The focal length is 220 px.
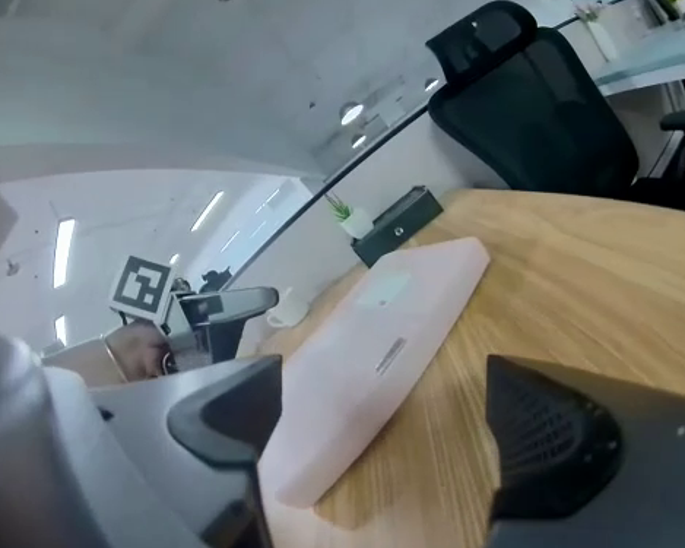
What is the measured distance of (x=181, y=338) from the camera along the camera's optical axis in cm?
19.6

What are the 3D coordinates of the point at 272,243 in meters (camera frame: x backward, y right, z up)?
(-0.713, -0.230, 0.097)

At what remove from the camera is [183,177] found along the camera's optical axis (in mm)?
3676

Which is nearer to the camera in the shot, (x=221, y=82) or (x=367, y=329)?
(x=367, y=329)

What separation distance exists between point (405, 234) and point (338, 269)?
27.8cm

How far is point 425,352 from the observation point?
19.2 cm

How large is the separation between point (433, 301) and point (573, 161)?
0.60m

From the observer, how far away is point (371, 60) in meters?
3.38

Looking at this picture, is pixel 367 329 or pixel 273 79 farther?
pixel 273 79

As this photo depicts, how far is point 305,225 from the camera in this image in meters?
0.68

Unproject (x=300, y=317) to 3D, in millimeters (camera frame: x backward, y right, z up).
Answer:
(-659, -126, -130)

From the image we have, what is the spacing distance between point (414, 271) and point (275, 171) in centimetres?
378.8

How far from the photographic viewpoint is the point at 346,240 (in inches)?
26.83

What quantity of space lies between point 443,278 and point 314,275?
555 mm

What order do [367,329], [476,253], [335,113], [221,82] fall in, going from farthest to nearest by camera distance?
[335,113], [221,82], [367,329], [476,253]

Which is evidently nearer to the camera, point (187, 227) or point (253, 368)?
point (253, 368)

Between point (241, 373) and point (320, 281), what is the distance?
67.2cm

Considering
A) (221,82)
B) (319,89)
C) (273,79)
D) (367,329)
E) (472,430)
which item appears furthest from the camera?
(319,89)

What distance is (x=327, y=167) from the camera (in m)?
5.65

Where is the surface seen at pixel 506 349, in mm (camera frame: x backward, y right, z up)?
(-142, 125, -64)

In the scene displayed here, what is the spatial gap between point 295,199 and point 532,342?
5362 millimetres

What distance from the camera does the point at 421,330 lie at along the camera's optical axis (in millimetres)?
192

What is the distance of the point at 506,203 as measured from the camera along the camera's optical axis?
29.2 centimetres
